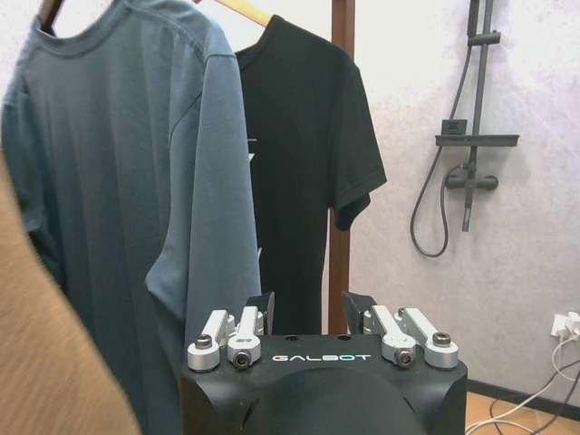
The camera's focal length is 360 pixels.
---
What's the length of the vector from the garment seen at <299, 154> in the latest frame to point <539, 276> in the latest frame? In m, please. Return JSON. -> {"value_m": 1.36}
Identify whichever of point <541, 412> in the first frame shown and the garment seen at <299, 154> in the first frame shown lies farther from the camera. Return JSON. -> {"value": "point <541, 412> in the first frame shown"}
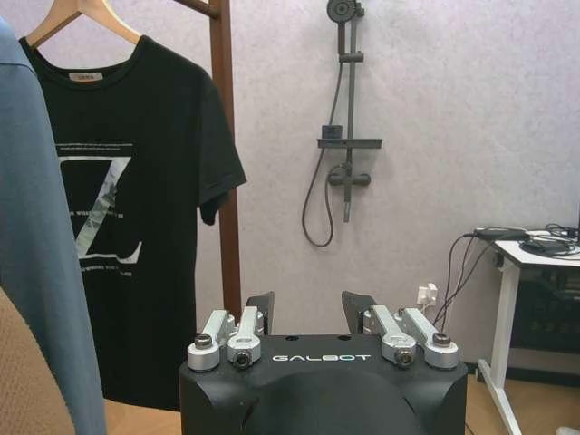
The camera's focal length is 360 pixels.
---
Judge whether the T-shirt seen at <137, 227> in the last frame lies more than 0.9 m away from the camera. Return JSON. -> {"value": false}
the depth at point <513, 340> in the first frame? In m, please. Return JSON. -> {"value_m": 1.48}
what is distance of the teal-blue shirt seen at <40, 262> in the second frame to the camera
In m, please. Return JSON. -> {"value_m": 0.31}
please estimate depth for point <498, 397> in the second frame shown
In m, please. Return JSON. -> {"value_m": 1.43}
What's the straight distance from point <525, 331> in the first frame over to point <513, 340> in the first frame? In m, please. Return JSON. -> {"value_m": 0.06}
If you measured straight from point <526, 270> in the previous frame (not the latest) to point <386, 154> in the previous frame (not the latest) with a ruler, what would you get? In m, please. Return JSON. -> {"value_m": 0.73}
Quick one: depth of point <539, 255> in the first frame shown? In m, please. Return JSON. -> {"value_m": 1.38}
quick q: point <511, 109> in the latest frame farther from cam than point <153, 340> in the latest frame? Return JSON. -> {"value": true}
